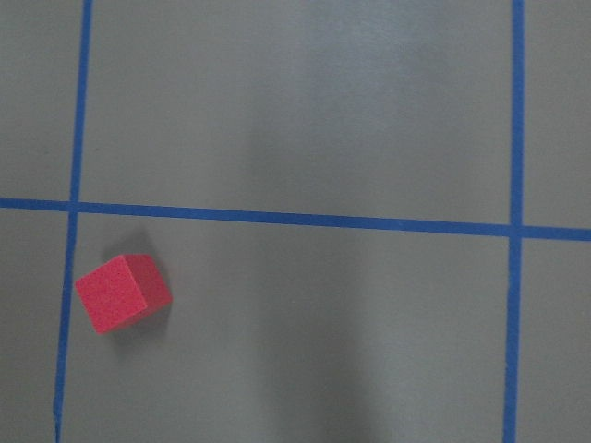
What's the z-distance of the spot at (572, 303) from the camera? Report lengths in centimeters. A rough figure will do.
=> 34 cm.
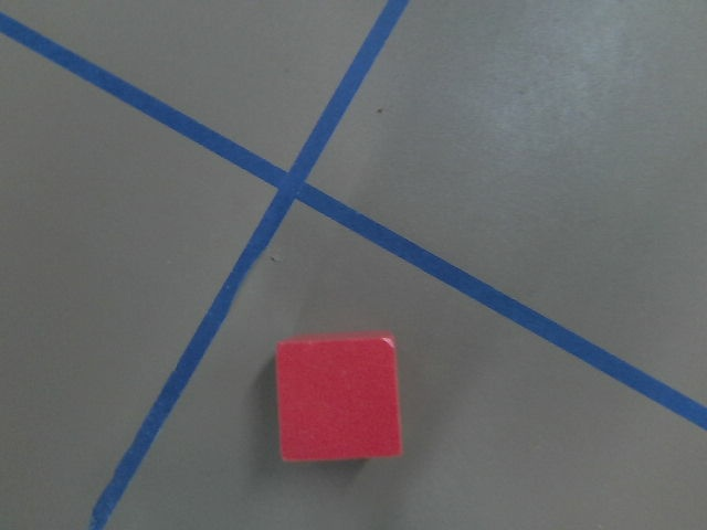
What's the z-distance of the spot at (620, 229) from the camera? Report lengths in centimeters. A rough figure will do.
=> 26 cm.
